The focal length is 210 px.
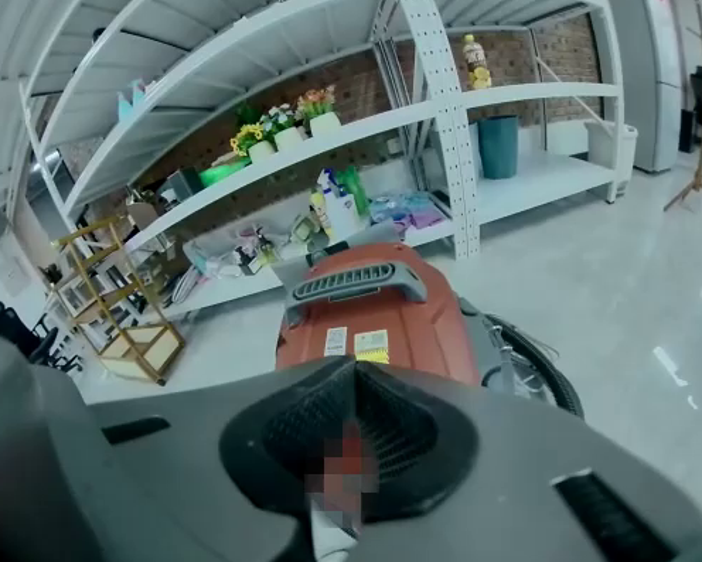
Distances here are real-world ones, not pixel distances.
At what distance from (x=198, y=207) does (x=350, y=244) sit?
665 millimetres

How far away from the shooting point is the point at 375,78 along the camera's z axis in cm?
87.5

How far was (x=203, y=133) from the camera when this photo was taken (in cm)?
102.5

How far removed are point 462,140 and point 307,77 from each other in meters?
0.952

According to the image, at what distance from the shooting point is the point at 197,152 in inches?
43.07

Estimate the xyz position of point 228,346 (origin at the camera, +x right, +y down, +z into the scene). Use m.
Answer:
(-0.588, 0.323, 0.956)

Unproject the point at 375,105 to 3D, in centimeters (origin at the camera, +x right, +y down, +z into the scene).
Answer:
(13.4, -98.4, 97.2)

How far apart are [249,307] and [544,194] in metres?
1.522

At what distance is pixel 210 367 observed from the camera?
88.7cm

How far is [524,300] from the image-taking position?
58.4cm

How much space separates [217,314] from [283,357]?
1.221m

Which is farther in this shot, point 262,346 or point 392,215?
point 262,346

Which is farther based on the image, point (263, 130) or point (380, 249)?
point (263, 130)

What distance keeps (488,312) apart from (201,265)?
1465mm

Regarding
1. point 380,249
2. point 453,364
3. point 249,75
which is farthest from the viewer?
point 249,75

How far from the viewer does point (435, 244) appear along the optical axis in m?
0.966

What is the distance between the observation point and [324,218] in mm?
934

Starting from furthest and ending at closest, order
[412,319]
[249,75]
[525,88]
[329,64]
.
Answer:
[329,64], [249,75], [525,88], [412,319]

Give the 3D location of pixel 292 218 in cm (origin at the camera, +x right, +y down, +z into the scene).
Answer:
(-39.2, -40.6, 135.5)

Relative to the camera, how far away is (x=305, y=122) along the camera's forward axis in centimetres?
81.0

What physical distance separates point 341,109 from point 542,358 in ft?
4.582

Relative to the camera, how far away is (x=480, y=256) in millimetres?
801

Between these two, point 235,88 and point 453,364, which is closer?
point 453,364
